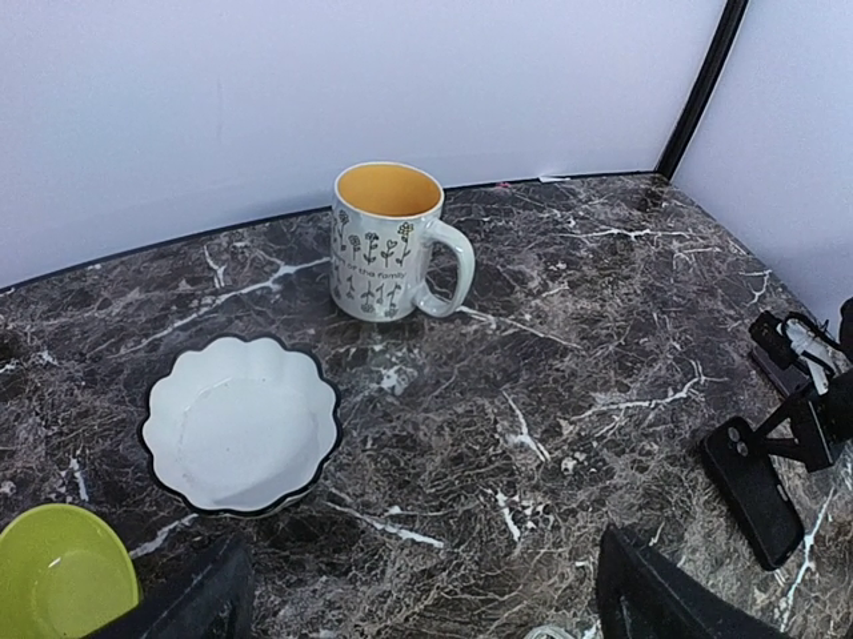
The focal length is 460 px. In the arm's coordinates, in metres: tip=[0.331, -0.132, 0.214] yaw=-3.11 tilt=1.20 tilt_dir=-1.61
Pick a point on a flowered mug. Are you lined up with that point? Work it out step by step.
Flowered mug: at (368, 269)
Spot straight below the gripper: (370, 636)
Offset right in the image ≈ -0.018 m
Offset up in the image ≈ 0.254 m
Image right, in the arm's axes = (cos(yaw), sin(yaw)) = (cos(-3.11), sin(-3.11)) = (-1.000, -0.032)
Image up, in the arm's axes = (-sin(yaw), cos(yaw)) = (0.032, -1.000)
Move = offset right × image right + offset up × image up = -0.018 × (-1.000, -0.032) + 0.254 × (0.032, -1.000) = (0.026, -0.253) m
Goal = tip + move = (0.331, -0.132) + (0.026, -0.253) = (0.357, -0.385) m
Distance to move = √(0.026² + (-0.253)²) = 0.254 m
Lined up (within 0.02 m)? 0.254 ≥ 0.02, so no
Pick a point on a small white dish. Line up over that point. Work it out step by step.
Small white dish: at (241, 431)
Spot straight below the gripper: (370, 636)
Offset right in the image ≈ -0.100 m
Offset up in the image ≈ 0.134 m
Image right, in the arm's axes = (cos(yaw), sin(yaw)) = (cos(-3.11), sin(-3.11)) = (-1.000, -0.032)
Image up, in the arm's axes = (-sin(yaw), cos(yaw)) = (0.032, -1.000)
Move = offset right × image right + offset up × image up = -0.100 × (-1.000, -0.032) + 0.134 × (0.032, -1.000) = (0.104, -0.131) m
Goal = tip + move = (0.331, -0.132) + (0.104, -0.131) = (0.435, -0.263) m
Distance to move = √(0.104² + (-0.131)²) = 0.167 m
Lined up before the move (within 0.02 m)? 0.167 ≥ 0.02, so no
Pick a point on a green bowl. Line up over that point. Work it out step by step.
Green bowl: at (67, 569)
Spot straight below the gripper: (370, 636)
Offset right in the image ≈ -0.202 m
Offset up in the image ≈ 0.005 m
Image right, in the arm's axes = (cos(yaw), sin(yaw)) = (cos(-3.11), sin(-3.11)) = (-1.000, -0.032)
Image up, in the arm's axes = (-sin(yaw), cos(yaw)) = (0.032, -1.000)
Move = offset right × image right + offset up × image up = -0.202 × (-1.000, -0.032) + 0.005 × (0.032, -1.000) = (0.202, 0.001) m
Goal = tip + move = (0.331, -0.132) + (0.202, 0.001) = (0.533, -0.131) m
Distance to move = √(0.202² + 0.001²) = 0.202 m
Lined up before the move (within 0.02 m)? 0.202 ≥ 0.02, so no
